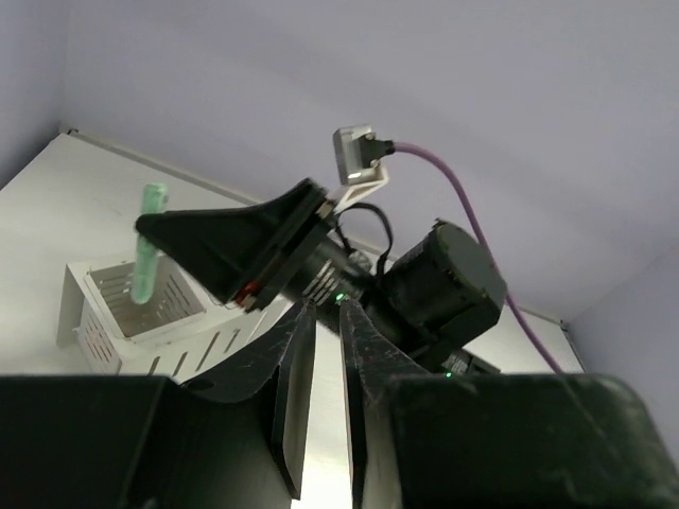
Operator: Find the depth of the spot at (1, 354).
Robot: Around 15.4 inches
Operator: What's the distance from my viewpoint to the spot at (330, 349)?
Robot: Around 23.7 inches
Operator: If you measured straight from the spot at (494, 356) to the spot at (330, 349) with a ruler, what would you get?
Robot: Around 14.4 inches
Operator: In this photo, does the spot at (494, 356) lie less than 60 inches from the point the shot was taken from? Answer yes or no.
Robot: Yes
